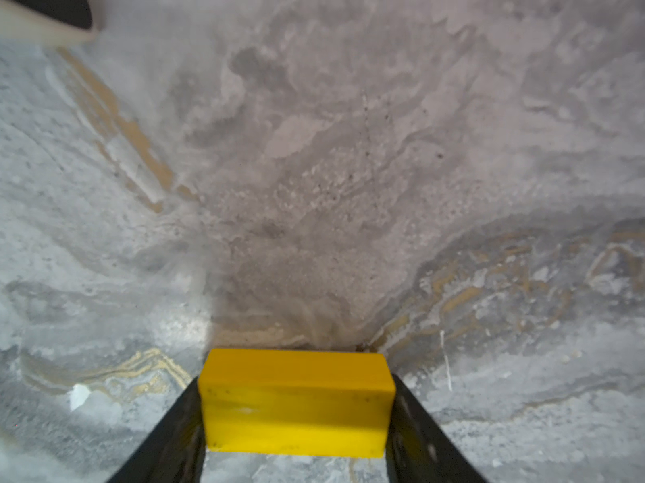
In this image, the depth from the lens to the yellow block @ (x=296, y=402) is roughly 3.1 in.
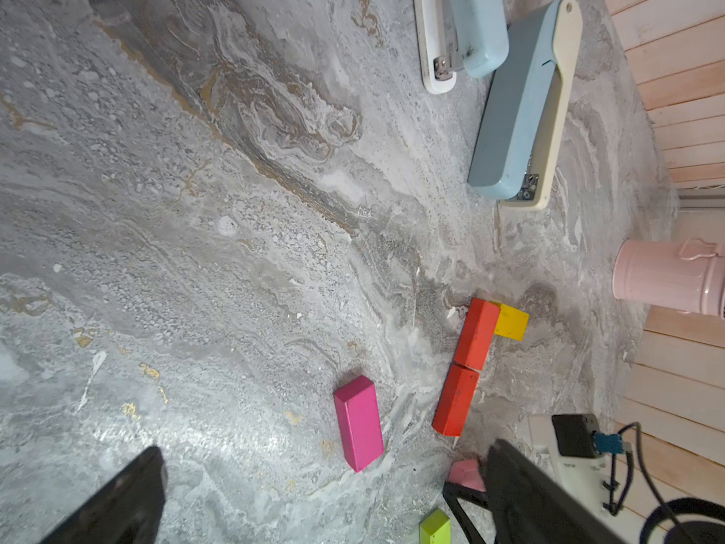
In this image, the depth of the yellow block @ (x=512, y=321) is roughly 13.5 in.
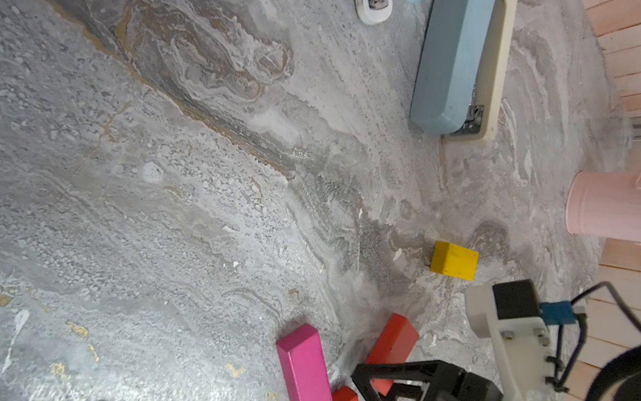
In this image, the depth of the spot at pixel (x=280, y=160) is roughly 8.1 in.
